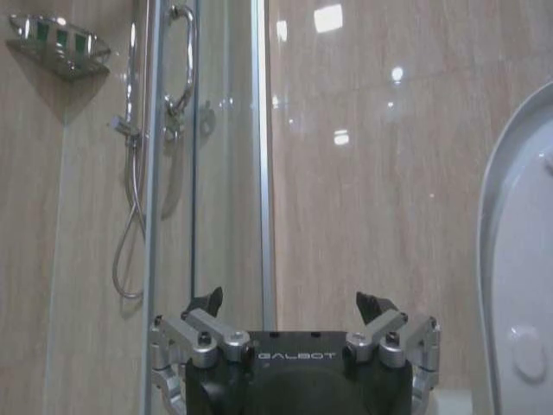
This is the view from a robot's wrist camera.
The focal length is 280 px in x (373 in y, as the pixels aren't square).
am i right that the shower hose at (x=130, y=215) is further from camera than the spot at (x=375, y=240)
Yes.
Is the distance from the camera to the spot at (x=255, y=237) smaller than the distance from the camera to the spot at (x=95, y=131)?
Yes.
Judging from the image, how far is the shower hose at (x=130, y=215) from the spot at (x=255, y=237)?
Approx. 0.451 meters.
